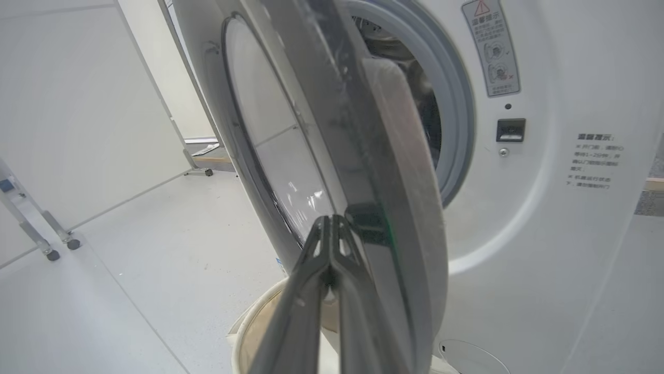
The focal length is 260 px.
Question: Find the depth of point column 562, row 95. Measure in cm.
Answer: approximately 17.4 centimeters

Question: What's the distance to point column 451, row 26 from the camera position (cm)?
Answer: approximately 20.7 centimeters

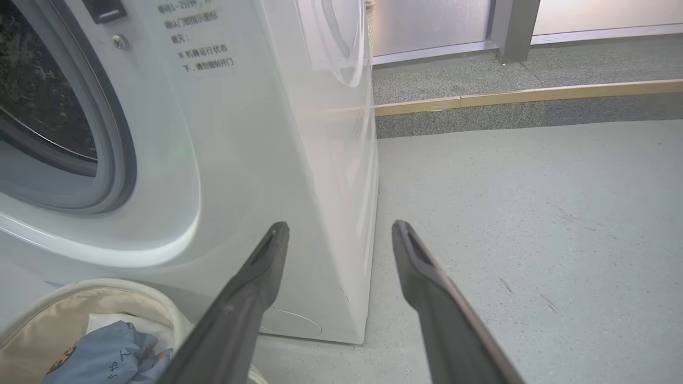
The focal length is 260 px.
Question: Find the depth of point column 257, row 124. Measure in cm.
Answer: approximately 14.6 centimeters

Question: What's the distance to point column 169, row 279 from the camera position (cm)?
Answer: approximately 30.8 centimeters

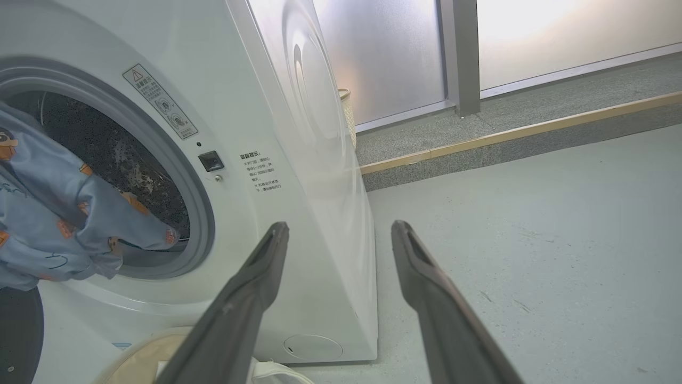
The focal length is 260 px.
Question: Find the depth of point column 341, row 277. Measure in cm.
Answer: approximately 34.9 centimeters

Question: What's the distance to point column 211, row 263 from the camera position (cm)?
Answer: approximately 38.1 centimeters

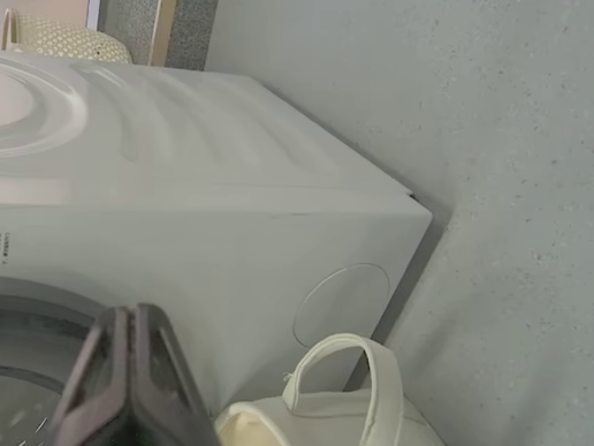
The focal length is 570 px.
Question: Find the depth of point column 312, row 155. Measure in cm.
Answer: approximately 61.8 centimeters

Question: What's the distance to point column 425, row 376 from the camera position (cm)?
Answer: approximately 61.2 centimeters

